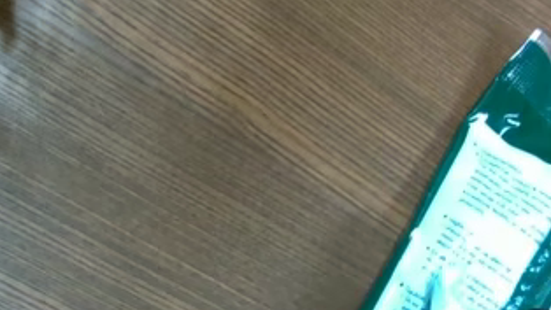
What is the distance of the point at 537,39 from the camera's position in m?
0.262

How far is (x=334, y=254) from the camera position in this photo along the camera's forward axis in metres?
0.241

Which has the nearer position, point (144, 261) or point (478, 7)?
point (144, 261)

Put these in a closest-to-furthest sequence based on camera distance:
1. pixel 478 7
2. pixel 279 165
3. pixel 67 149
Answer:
pixel 67 149
pixel 279 165
pixel 478 7

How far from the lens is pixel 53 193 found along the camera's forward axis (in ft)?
0.693

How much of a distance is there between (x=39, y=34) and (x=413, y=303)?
0.183 meters

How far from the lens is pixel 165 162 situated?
0.223 m

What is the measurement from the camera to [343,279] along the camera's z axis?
0.792 feet

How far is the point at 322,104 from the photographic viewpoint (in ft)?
0.791

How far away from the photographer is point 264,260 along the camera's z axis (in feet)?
0.764

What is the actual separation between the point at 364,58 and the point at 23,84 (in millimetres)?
139

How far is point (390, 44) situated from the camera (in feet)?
0.820

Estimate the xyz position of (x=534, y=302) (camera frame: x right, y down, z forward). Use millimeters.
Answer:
(107, 62, 251)

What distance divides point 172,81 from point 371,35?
8.7 cm

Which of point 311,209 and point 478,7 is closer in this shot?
point 311,209

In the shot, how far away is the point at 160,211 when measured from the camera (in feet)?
0.729

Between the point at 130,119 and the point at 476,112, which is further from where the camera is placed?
the point at 476,112

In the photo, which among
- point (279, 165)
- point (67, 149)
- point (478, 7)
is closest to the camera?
point (67, 149)

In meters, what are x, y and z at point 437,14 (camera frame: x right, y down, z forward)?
(0.070, -0.061, 0.256)

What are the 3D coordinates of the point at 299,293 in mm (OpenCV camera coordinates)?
(9, 57, 236)

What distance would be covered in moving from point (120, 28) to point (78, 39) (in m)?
0.017

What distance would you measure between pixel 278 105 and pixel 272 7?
4.1cm

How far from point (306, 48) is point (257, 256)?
0.088 m
